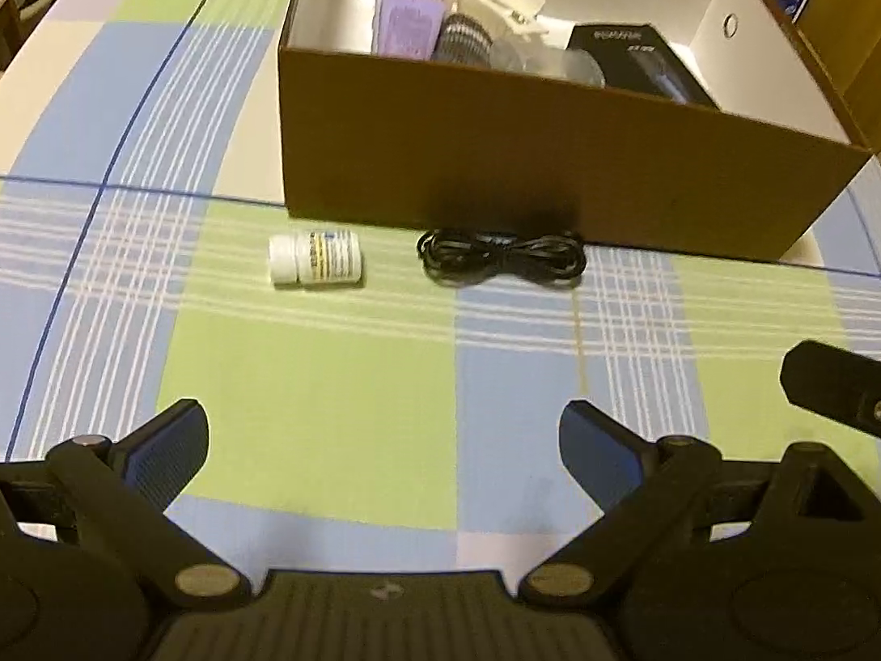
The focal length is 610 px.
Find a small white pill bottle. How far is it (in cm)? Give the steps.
Pixel: (317, 256)
Opposite edges: (269, 260), (361, 255)
Size in the image = √((361 − 269)² + (260 − 255)²) = 92 px
Physical size ≈ 4.7 cm
Depth = focal length × physical size ÷ size in the image = 610 × 4.7 ÷ 92 = 31.2 cm
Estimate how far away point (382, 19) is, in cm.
37.6
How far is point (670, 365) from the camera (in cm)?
31.3
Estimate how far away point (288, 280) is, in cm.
31.0
